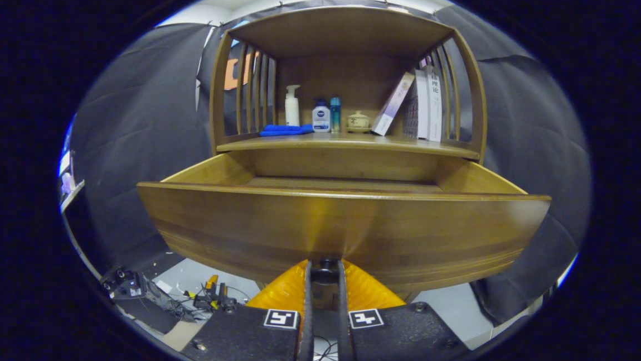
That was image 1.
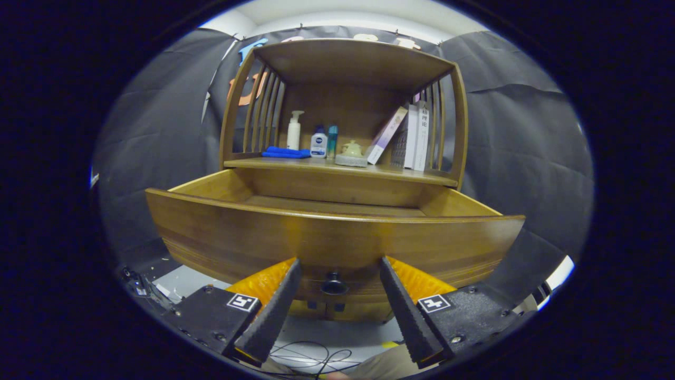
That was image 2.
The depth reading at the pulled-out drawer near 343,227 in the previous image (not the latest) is 5.3in.
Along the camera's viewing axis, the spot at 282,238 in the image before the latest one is 5.7in out.
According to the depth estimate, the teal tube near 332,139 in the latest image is 23.7in from the camera.
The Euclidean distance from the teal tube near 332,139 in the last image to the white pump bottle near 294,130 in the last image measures 5.7in.
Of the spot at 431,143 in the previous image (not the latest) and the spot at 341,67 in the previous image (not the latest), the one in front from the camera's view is the spot at 431,143 in the previous image (not the latest).
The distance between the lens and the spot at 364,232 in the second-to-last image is 5.3in.
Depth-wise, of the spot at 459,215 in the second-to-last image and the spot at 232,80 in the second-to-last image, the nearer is the spot at 459,215 in the second-to-last image.
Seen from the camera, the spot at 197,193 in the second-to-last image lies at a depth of 5.7in.
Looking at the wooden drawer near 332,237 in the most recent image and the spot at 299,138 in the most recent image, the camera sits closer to the wooden drawer near 332,237 in the most recent image.
